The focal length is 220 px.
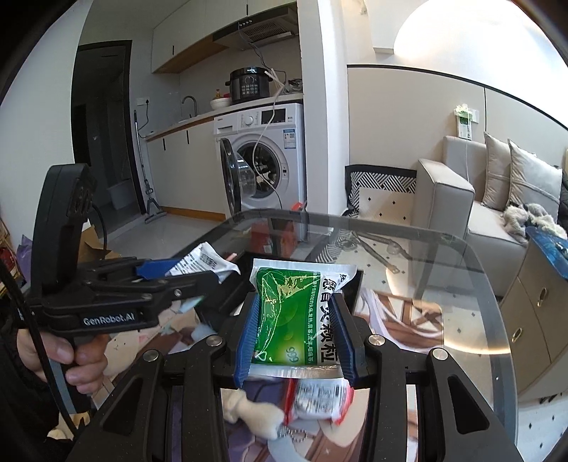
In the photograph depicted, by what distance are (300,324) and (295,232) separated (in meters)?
0.48

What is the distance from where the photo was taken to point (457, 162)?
3.404ft

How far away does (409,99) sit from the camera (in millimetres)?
1094

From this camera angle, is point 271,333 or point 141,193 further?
point 141,193

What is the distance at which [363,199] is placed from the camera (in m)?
1.61

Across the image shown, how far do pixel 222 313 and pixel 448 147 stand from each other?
1.53 meters

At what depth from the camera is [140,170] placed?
1.77 m

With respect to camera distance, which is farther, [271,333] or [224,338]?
[271,333]

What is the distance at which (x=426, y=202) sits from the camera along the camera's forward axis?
0.85m

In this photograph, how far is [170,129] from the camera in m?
1.50

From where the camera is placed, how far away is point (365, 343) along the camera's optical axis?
0.253 ft

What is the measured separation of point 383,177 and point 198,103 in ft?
6.58

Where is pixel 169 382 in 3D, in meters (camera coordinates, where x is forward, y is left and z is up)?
(0.061, 0.048, -0.052)

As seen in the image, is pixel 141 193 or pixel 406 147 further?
pixel 141 193

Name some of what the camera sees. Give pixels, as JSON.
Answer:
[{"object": "black tray", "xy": [355, 284]}]

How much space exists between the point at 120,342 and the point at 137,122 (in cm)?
234.4

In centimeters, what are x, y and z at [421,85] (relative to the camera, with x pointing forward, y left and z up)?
(99.5, -86.6, 109.8)

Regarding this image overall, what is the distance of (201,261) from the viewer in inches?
7.67
